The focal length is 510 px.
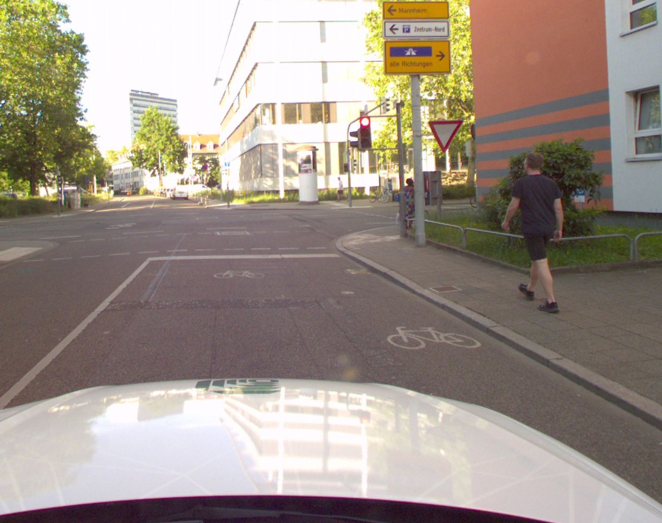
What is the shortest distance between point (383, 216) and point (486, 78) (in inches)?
298

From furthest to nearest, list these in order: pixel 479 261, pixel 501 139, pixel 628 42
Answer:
1. pixel 501 139
2. pixel 628 42
3. pixel 479 261

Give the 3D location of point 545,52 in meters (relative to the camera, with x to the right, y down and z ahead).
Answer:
(5.64, -5.61, 14.54)

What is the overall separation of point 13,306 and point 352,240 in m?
9.11

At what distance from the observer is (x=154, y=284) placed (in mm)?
7943

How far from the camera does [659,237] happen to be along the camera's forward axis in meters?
9.68

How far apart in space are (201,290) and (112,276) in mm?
2507

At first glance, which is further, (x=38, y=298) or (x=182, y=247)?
(x=182, y=247)

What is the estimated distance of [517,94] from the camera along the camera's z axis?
15.8 metres

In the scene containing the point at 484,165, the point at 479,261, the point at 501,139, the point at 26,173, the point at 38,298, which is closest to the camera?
the point at 38,298

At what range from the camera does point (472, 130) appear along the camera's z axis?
1951 centimetres

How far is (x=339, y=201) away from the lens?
38.6 metres

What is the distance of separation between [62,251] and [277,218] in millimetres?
10933

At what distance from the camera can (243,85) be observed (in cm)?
5464

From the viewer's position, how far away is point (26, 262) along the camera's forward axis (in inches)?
445

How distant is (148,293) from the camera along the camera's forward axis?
7368mm

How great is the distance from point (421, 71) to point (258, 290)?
6.54m

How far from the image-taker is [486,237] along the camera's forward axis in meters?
11.0

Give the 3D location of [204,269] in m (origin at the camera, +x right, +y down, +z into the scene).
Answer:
(-2.40, 0.17, 9.33)

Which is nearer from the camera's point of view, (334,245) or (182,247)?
(182,247)

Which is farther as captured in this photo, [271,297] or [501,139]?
[501,139]

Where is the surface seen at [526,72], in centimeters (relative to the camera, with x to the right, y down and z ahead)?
(543, -538, 1535)

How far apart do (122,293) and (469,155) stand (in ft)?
50.1
